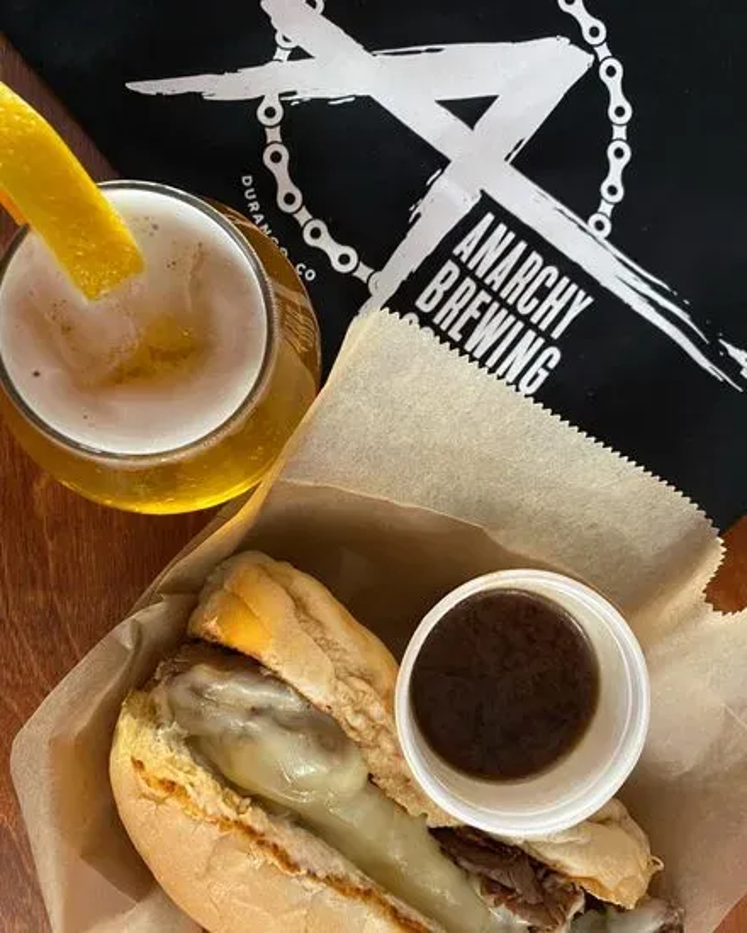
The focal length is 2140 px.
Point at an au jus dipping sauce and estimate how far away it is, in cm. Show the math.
Pixel: (505, 686)
Edges: (454, 767), (556, 604)
Size in pixels = √((556 - 454)² + (767 - 604)²) = 192 px
Real size ≈ 5.6 cm
Depth = focal length · real size / size in pixels = 2140 · 5.6 / 192 = 62.4 cm
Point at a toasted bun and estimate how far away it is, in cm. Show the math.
Pixel: (367, 708)
Edges: (211, 579), (642, 894)
Size in pixels = √((642 - 211)² + (894 - 579)²) = 534 px
Real size ≈ 15.2 cm
Depth = focal length · real size / size in pixels = 2140 · 15.2 / 534 = 60.9 cm
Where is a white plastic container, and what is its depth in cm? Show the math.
Pixel: (583, 760)
Edges: (484, 828), (606, 601)
Size in pixels = √((606 - 484)² + (828 - 601)²) = 258 px
Real size ≈ 7.4 cm
Depth = focal length · real size / size in pixels = 2140 · 7.4 / 258 = 61.4 cm
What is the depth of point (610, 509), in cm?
61.5
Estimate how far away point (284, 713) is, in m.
0.603
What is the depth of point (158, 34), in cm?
67.5
